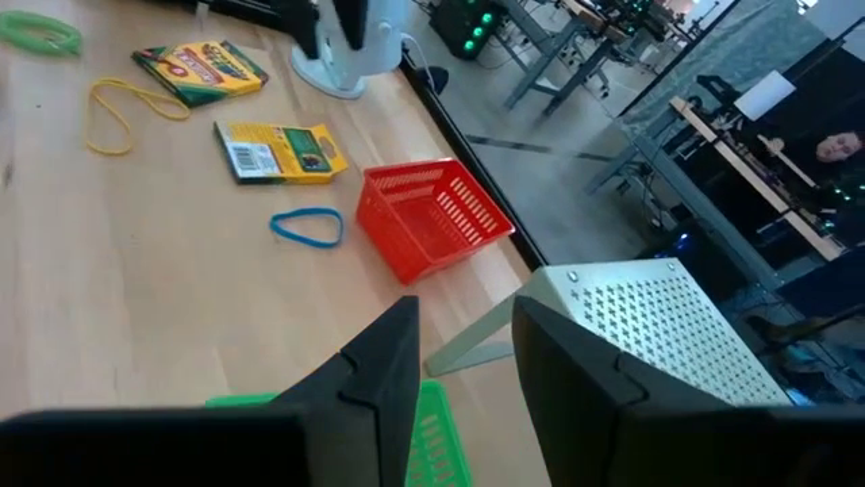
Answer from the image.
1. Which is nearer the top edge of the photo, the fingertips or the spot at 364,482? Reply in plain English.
The fingertips are nearer the top of the photo than the spot at 364,482.
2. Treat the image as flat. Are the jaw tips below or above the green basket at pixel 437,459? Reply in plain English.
In the image, the jaw tips are above the green basket at pixel 437,459.
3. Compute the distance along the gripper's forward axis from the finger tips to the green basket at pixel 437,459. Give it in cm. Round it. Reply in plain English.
Looking down the gripper's axis, the fingertips are behind the green basket at pixel 437,459 by 12 centimetres.
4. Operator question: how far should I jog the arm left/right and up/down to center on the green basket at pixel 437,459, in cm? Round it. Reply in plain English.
In the wrist camera view, aligning the jaws with the green basket at pixel 437,459 takes a move of 1 centimetre to the left and 18 centimetres down.
